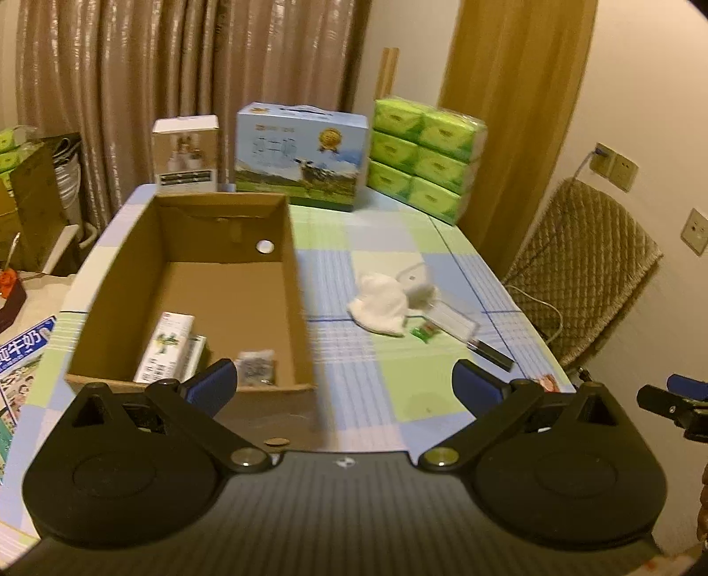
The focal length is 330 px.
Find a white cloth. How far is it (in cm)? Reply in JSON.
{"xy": [379, 309], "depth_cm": 47.3}
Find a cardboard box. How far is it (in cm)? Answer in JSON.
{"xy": [305, 153], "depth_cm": 65.0}
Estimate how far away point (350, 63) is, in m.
1.306
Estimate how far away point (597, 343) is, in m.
0.769
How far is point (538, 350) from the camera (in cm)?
48.3
